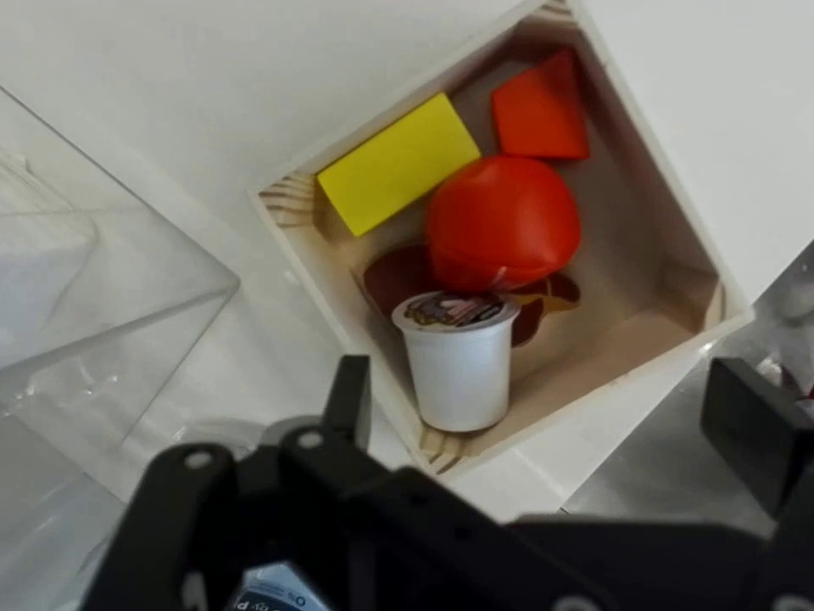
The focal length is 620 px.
<question>Hey, quick question: would the orange-red block near (541, 106) be narrow enough for the gripper if the fingers open to 2 cm? (Y/N)</question>
<answer>N</answer>
<question>Direction in the image for moving the small white container near (462, 373) to the yellow block near (398, 164)? Answer up or down.</question>
<answer>Up</answer>
<question>Is the width of the yellow block near (398, 164) larger than 4 cm? (Y/N)</question>
<answer>N</answer>
<question>In this photo, which way must the pale wooden box near (621, 352) travel vertically to reach the orange-red block near (541, 106): up or down?</question>
<answer>Up</answer>
<question>Given the orange-red block near (541, 106), is the yellow block near (398, 164) left or right of it in the image?</question>
<answer>Left</answer>
<question>To end up at the pale wooden box near (621, 352), should the yellow block near (398, 164) be nudged left or right?</question>
<answer>Right</answer>
<question>From the viewpoint of the camera, is the small white container near (462, 373) to the right or left of the pale wooden box near (621, 352)?</question>
<answer>Left</answer>
